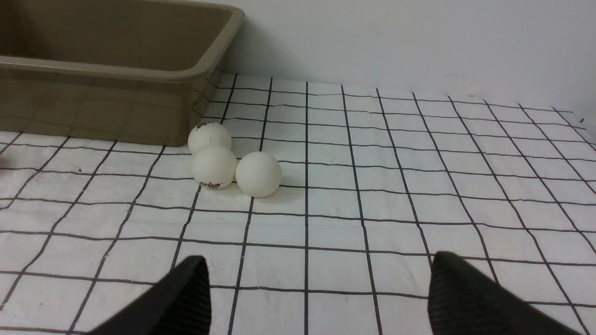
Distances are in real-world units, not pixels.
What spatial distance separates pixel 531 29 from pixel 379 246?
37.1 cm

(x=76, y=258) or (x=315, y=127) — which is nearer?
(x=76, y=258)

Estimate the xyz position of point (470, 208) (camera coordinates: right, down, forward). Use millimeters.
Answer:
(149, 31, 389)

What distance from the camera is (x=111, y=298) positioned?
282 millimetres

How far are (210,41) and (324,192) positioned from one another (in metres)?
0.28

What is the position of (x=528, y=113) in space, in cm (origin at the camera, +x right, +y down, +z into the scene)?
(28.9, -8.0, 55.5)

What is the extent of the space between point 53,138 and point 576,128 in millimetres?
606

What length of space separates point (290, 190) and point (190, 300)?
0.29 metres

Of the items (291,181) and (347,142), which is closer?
(291,181)

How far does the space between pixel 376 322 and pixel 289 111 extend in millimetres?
299

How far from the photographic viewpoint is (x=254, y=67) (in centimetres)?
58.8

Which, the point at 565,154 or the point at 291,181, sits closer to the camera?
the point at 291,181

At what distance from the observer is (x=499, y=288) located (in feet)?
0.30

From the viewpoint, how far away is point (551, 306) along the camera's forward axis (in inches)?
12.00

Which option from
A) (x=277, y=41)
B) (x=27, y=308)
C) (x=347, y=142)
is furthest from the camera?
(x=277, y=41)

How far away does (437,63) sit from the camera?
0.56 meters

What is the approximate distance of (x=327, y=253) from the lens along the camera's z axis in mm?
329

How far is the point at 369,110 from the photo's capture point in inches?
20.98

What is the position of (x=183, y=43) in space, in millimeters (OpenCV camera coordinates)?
(-161, -171, 550)

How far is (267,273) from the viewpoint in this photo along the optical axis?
12.14 inches

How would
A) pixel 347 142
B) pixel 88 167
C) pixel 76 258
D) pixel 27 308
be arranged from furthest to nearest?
pixel 347 142 → pixel 88 167 → pixel 76 258 → pixel 27 308

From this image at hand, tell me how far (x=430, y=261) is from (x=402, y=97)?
29.6cm

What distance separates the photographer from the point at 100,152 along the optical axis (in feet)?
1.37
